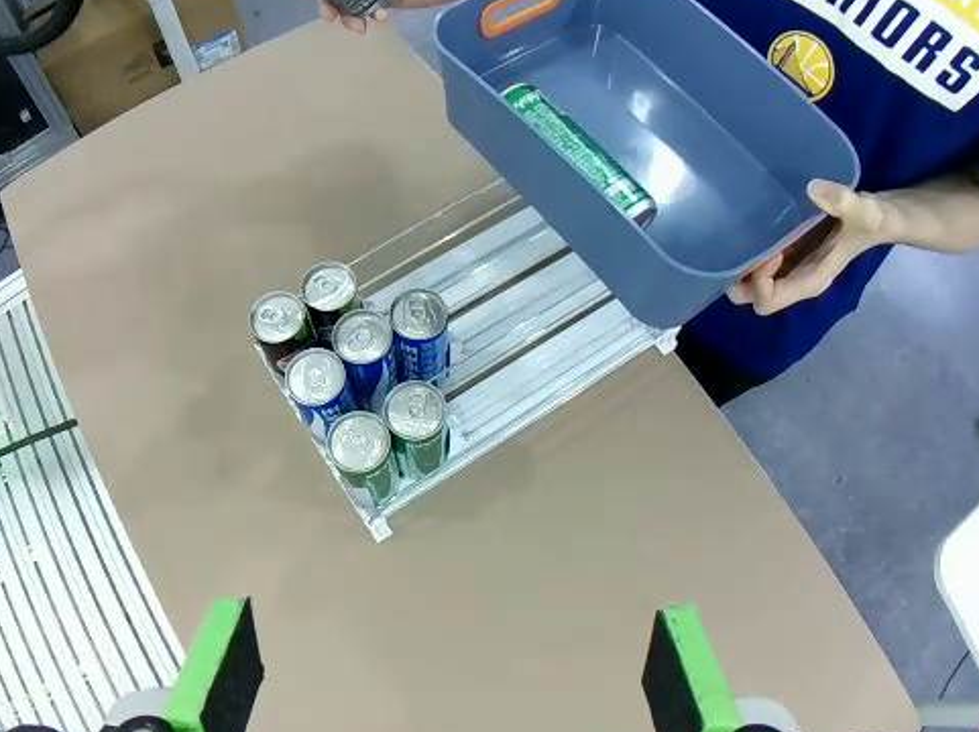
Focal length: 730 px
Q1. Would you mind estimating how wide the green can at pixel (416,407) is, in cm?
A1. 4.4 centimetres.

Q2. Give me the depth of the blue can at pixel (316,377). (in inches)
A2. 23.9 inches.

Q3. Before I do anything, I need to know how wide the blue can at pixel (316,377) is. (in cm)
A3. 4.6 centimetres.

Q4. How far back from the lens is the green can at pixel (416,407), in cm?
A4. 59.8 centimetres.

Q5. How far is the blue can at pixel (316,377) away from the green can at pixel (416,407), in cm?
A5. 8.8 centimetres.

